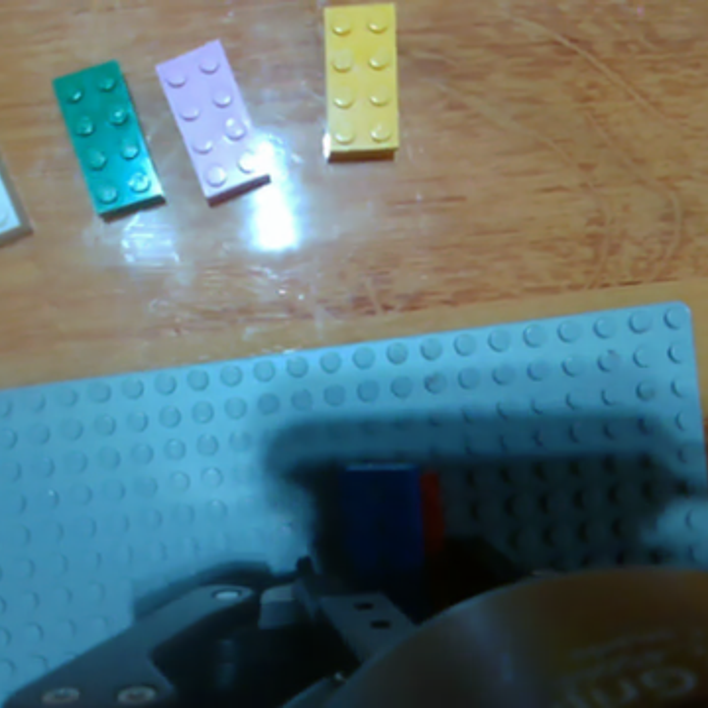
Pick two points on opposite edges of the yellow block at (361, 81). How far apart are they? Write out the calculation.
Real size ~ 1.6 cm
Endpoints: (327, 81), (396, 81)
Apparent size = 396 - 327 = 69 px
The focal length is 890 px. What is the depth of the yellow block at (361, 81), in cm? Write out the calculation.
Depth = focal length * real size / apparent size = 890 * 1.6 / 69 = 20.6 cm
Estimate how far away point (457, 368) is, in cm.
21.0
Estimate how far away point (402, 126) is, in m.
0.212
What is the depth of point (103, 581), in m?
0.215
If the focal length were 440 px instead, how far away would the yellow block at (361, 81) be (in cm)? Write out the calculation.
Depth = focal length * real size / apparent size = 440 * 1.6 / 69 = 10.2 cm
